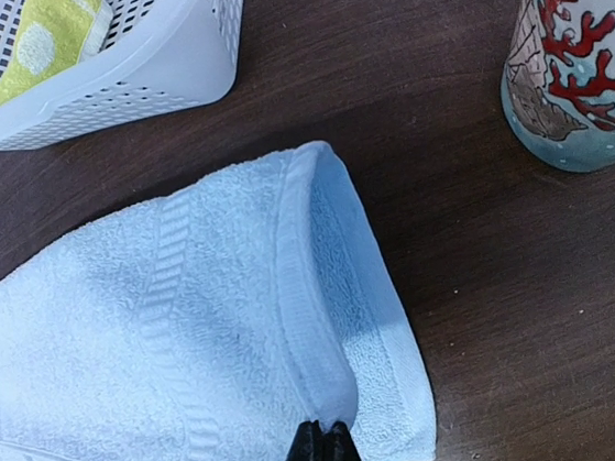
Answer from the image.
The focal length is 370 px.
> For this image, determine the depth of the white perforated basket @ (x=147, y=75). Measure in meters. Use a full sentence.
The white perforated basket @ (x=147, y=75) lies at roughly 0.131 m from the camera.
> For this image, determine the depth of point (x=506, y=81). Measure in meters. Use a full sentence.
Point (x=506, y=81) lies at roughly 0.144 m from the camera.
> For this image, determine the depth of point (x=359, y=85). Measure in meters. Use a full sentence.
Point (x=359, y=85) lies at roughly 0.184 m from the camera.
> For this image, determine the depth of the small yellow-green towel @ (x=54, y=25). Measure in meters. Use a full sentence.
The small yellow-green towel @ (x=54, y=25) lies at roughly 0.190 m from the camera.
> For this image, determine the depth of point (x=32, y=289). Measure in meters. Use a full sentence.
Point (x=32, y=289) lies at roughly 0.203 m from the camera.
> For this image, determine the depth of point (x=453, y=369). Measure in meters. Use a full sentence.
Point (x=453, y=369) lies at roughly 0.159 m from the camera.
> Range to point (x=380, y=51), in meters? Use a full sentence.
From where the picture was taken, point (x=380, y=51) is about 0.183 m away.
